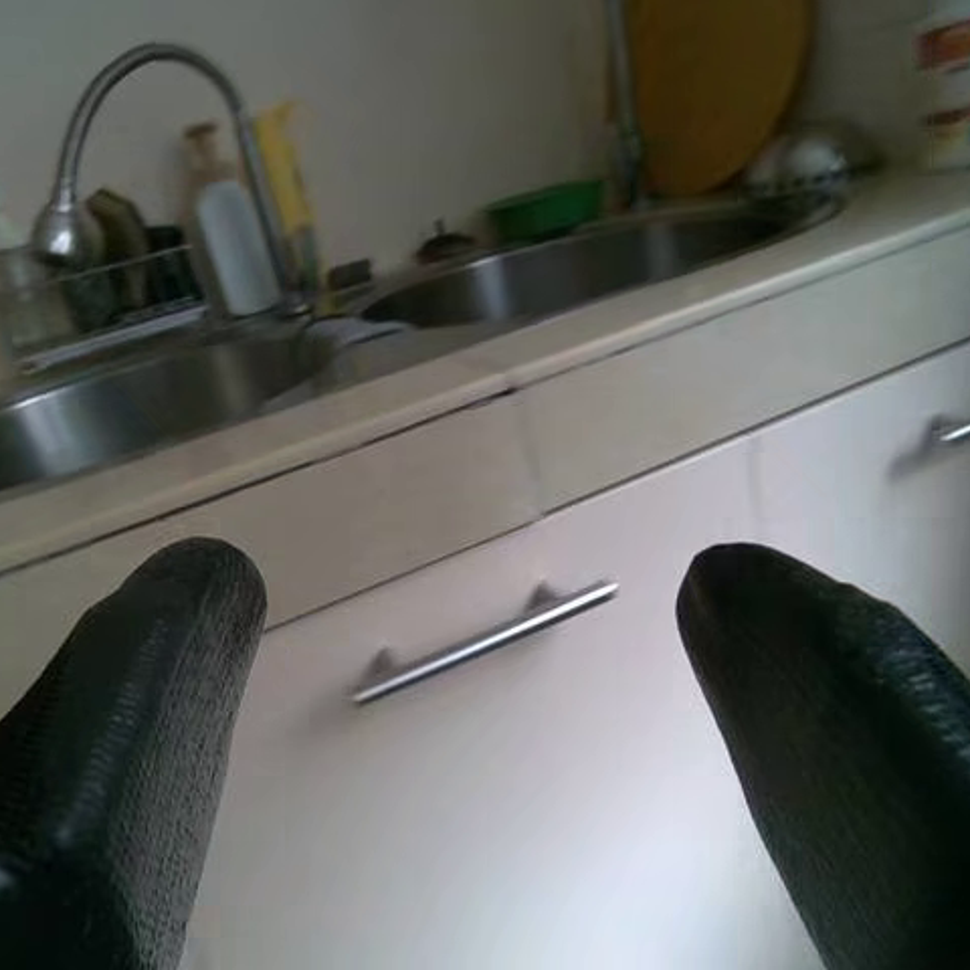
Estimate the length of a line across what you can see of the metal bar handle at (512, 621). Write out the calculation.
Real size ≈ 13.8 cm
Opposite edges: (364, 681), (612, 582)
Size in pixels = √((612 - 364)² + (681 - 582)²) = 267 px
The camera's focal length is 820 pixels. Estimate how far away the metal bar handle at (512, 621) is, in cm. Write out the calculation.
Distance = focal length × real size / size in pixels = 820 × 13.8 / 267 = 42.4 cm
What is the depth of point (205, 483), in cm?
35.7
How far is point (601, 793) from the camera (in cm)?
49.7
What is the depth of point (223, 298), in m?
0.841
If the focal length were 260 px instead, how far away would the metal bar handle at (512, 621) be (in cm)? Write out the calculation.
Distance = focal length × real size / size in pixels = 260 × 13.8 / 267 = 13.4 cm
